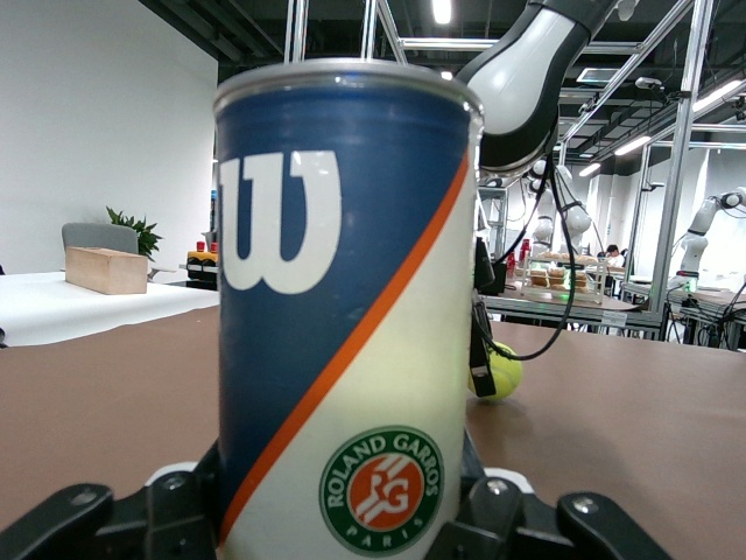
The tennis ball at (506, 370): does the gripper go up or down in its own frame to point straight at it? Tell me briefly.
Move the gripper down.
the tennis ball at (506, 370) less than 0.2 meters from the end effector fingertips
No.
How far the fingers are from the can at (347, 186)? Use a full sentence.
Right now, the can at (347, 186) is 0.110 meters from the gripper tips.
